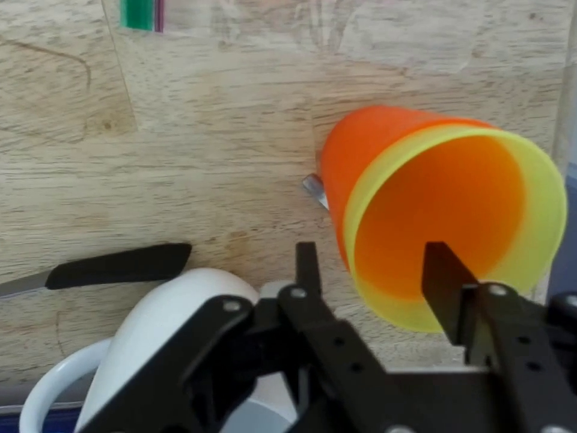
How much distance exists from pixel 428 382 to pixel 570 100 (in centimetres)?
22.1

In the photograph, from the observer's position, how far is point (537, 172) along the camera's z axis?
142 mm

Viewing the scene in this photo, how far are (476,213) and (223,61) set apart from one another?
0.135m

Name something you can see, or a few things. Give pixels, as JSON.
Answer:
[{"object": "white mug", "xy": [162, 337]}]

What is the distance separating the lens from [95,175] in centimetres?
22.9

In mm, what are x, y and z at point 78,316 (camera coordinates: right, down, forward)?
(-125, 60, 263)

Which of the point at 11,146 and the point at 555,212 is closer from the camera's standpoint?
the point at 555,212

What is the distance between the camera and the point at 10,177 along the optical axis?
224 mm

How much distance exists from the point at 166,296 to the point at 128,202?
0.181 ft

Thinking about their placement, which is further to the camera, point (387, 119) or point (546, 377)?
point (387, 119)

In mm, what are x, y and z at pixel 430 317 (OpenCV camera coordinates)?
(53, 38, 165)

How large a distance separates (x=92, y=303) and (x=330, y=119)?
0.173 meters

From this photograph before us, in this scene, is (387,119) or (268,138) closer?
(387,119)

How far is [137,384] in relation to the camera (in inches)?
3.54

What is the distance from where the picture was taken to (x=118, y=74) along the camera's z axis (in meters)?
0.210

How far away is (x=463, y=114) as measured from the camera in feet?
0.782

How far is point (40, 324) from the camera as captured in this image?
26.2 centimetres

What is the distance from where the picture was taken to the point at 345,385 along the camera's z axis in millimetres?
82
